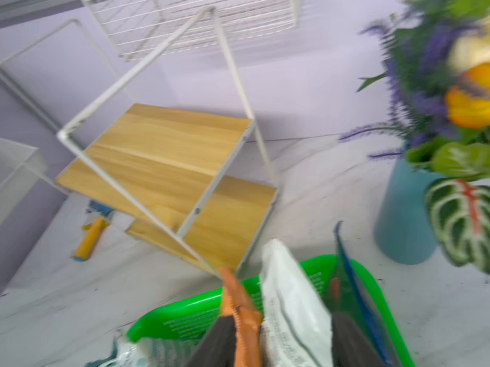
Input: The orange pouch at pixel (245, 337): left or right of the hand?
Output: Left.
Input: Using the camera on my hand, how far up or down is the orange pouch at pixel (245, 337) from where I point?
Output: 16.8 cm down.
Input: Still short of the orange pouch at pixel (245, 337) after the jaws advance 30 cm straight ahead? (yes/no)
Output: No.
